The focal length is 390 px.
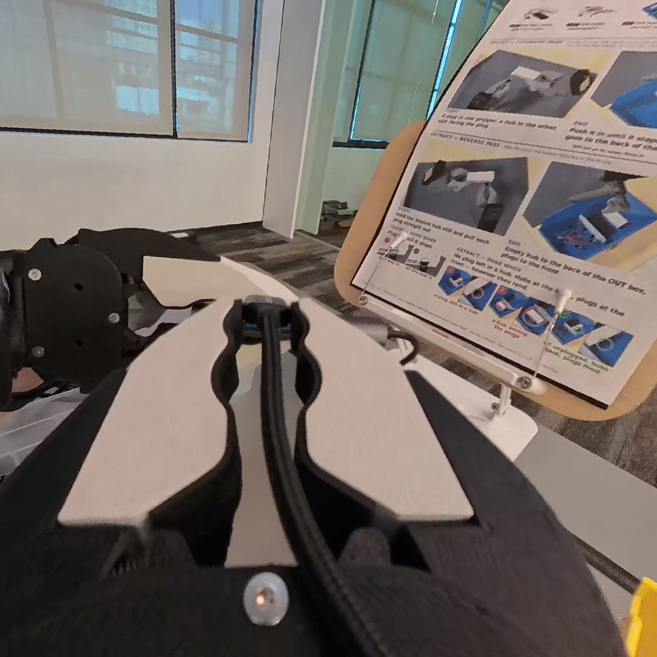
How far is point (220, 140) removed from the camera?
3137mm

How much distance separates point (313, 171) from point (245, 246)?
3.404 ft

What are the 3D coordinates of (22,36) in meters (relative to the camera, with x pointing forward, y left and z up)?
(1.963, 1.737, 1.647)

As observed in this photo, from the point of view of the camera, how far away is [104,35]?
2.26 meters

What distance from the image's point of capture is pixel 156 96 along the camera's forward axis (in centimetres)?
265.0

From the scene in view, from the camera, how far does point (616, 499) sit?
496 mm

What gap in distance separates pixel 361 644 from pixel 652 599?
338 mm

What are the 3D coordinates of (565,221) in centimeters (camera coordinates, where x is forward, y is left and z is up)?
(40.9, -21.5, 10.1)

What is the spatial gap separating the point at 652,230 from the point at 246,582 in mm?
440

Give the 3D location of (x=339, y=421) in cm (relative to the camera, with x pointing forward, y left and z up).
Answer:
(8.2, -0.1, -1.9)

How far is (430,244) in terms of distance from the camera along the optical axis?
1.559 ft

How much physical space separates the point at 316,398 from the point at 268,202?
12.639 ft

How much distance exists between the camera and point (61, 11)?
205.6 centimetres

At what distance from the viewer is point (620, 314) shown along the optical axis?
382 mm

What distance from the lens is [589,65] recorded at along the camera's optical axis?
1.398 feet

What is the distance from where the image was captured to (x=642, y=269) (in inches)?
14.85
